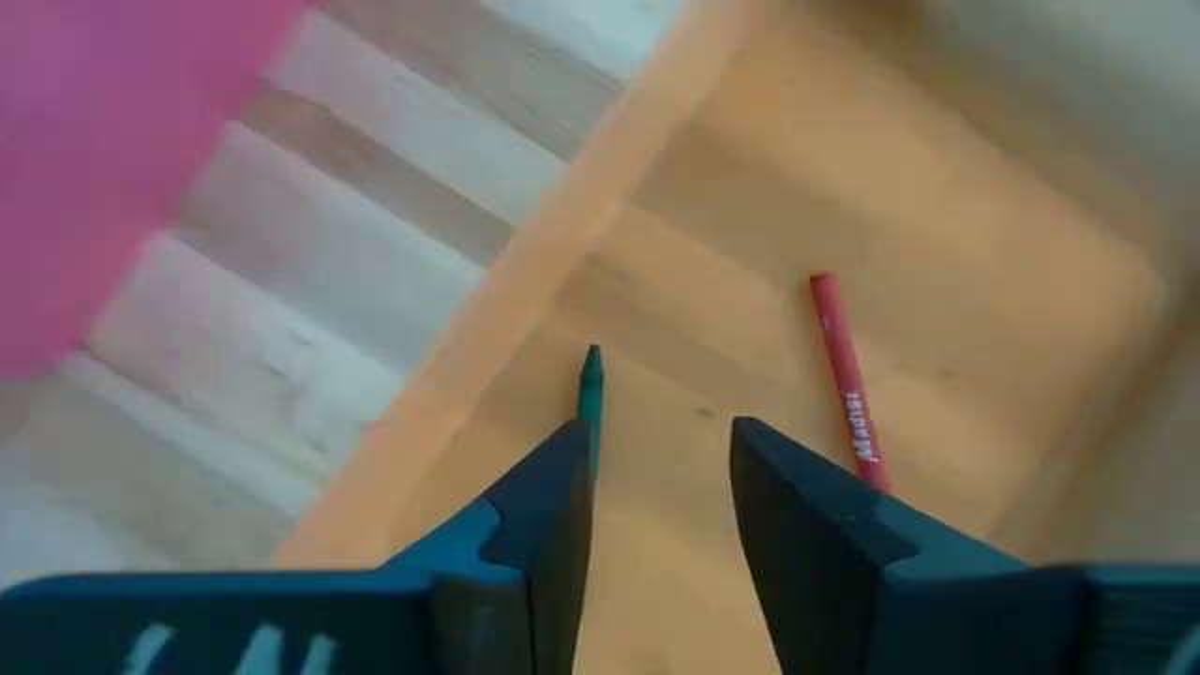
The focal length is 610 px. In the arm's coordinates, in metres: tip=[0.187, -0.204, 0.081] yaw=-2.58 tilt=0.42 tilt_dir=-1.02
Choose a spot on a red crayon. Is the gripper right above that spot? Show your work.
Red crayon: pixel (844, 383)
Spot straight below the gripper: (643, 412)
Gap right in the image ≈ 0.066 m
Gap up in the image ≈ 0.009 m
Image right, in the arm's axes = (cos(yaw), sin(yaw)) = (cos(-2.58), sin(-2.58)) = (-0.846, -0.533)
Image up, in the arm's axes = (-sin(yaw), cos(yaw)) = (0.533, -0.846)
Move = gap right · image right + gap up · image up = 0.066 · (-0.846, -0.533) + 0.009 · (0.533, -0.846) = (-0.051, -0.043) m
Target = tip + move = (0.187, -0.204) + (-0.051, -0.043) = (0.136, -0.247) m
Distance to move = √((-0.051)² + (-0.043)²) = 0.067 m
Lined up (within 0.02 m)? 0.067 ≥ 0.02, so no
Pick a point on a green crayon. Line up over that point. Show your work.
Green crayon: pixel (595, 383)
Spot straight below the gripper: (643, 412)
Gap right in the image ≈ -0.015 m
Gap up in the image ≈ 0.010 m
Image right, in the arm's axes = (cos(yaw), sin(yaw)) = (cos(-2.58), sin(-2.58)) = (-0.846, -0.533)
Image up, in the arm's axes = (-sin(yaw), cos(yaw)) = (0.533, -0.846)
Move = gap right · image right + gap up · image up = -0.015 · (-0.846, -0.533) + 0.010 · (0.533, -0.846) = (0.018, 0.000) m
Target = tip + move = (0.187, -0.204) + (0.018, 0.000) = (0.205, -0.204) m
Distance to move = √(0.018² + 0.000²) = 0.018 m
Lined up before the move (within 0.02 m)? 0.018 < 0.02, so yes
